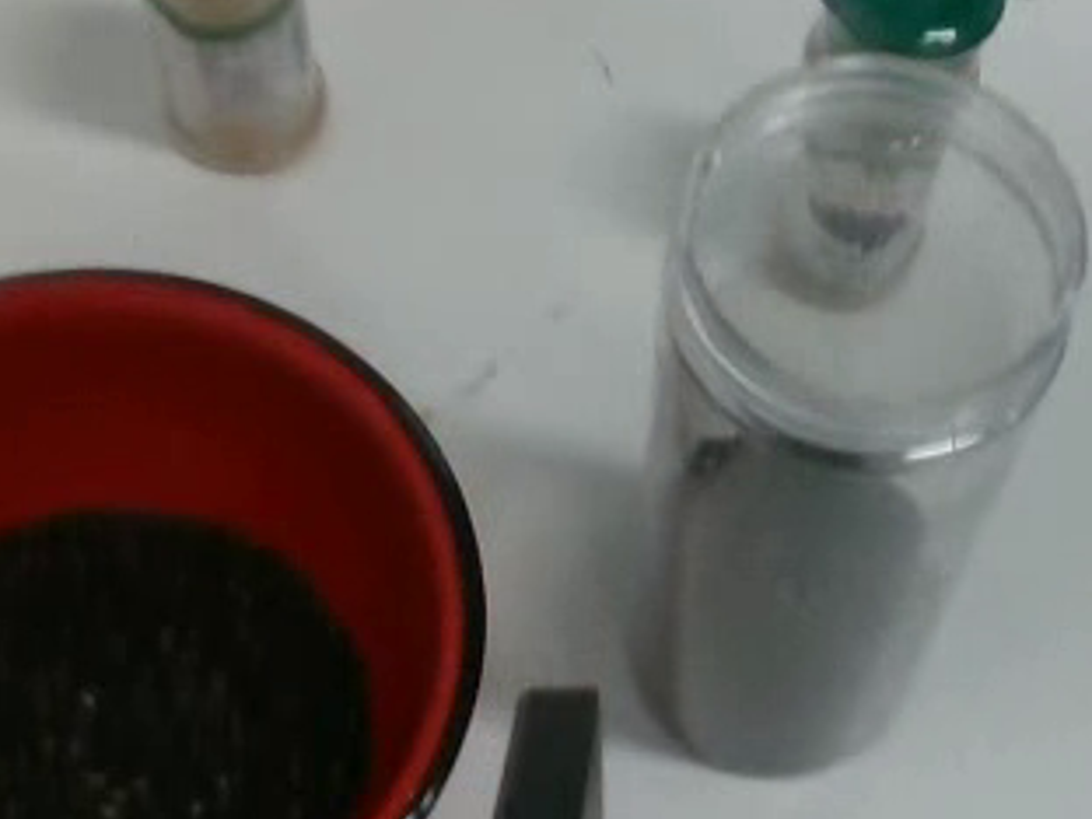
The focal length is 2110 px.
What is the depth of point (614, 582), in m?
0.480
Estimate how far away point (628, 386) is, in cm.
50.1
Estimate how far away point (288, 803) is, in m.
0.425
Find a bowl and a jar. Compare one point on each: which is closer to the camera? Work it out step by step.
Bowl: at (57, 309), depth ≈ 43.2 cm
Jar: at (848, 442), depth ≈ 31.2 cm
Compare the depths: 31.2 < 43.2
Closer: jar
